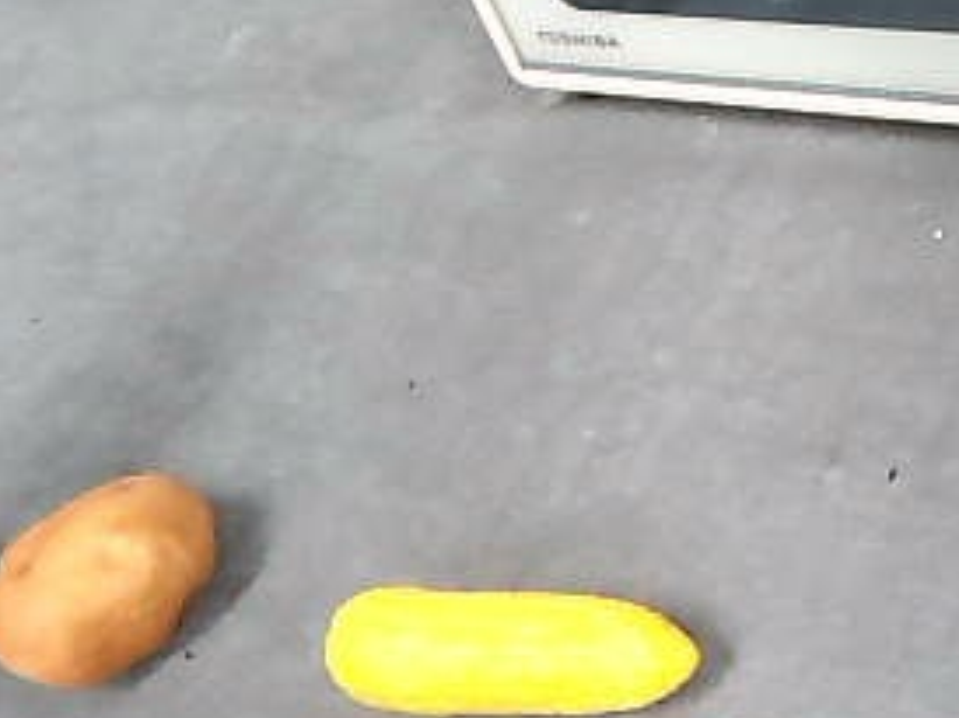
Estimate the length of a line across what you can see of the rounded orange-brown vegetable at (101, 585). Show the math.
Physical span ≈ 6.5 cm
Opposite edges: (56, 508), (143, 656)
Span in pixels = sqrt((143 - 56)^2 + (656 - 508)^2) = 172 px
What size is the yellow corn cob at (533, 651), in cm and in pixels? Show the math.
Physical span ≈ 13.0 cm
Opposite edges: (327, 651), (698, 651)
Span in pixels = 698 - 327 = 371 px
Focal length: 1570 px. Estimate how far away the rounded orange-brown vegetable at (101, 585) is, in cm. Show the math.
Distance = focal length * physical span / span in pixels = 1570 * 6.5 / 172 = 59.3 cm
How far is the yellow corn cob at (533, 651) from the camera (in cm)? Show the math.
Distance = focal length * physical span / span in pixels = 1570 * 13.0 / 371 = 55.0 cm
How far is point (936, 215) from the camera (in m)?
0.633
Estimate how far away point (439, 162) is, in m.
0.735
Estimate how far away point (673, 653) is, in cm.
52.4
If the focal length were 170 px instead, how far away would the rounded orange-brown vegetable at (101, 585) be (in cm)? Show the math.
Distance = focal length * physical span / span in pixels = 170 * 6.5 / 172 = 6.4 cm
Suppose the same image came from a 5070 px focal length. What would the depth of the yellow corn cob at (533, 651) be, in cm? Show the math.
Distance = focal length * physical span / span in pixels = 5070 * 13.0 / 371 = 177.7 cm
